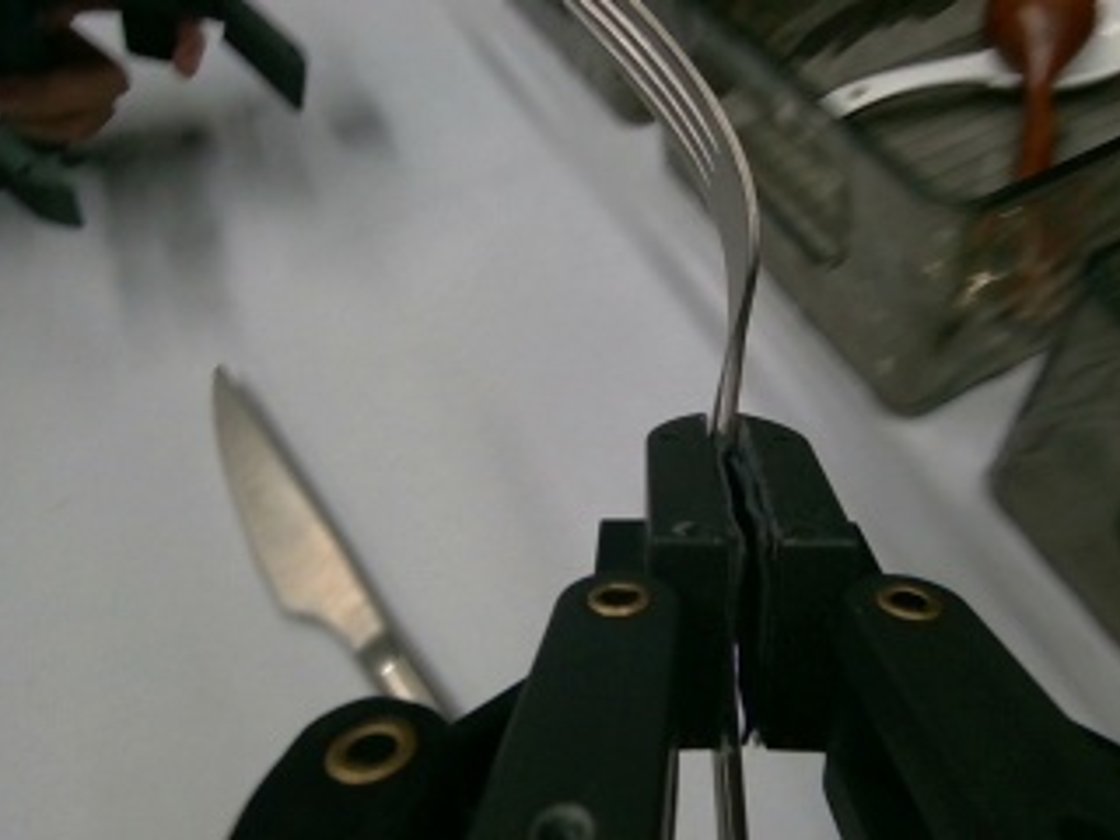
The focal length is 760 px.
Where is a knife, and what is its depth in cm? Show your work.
Location: (302, 551)
Opposite edges: (266, 579), (338, 535)
Size in the image = sqrt((338 - 266)^2 + (579 - 535)^2) = 84 px
Physical size: about 2.2 cm
Depth = focal length * physical size / size in the image = 760 * 2.2 / 84 = 19.9 cm
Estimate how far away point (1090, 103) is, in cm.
28.7
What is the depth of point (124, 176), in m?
0.342
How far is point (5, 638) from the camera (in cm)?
21.0
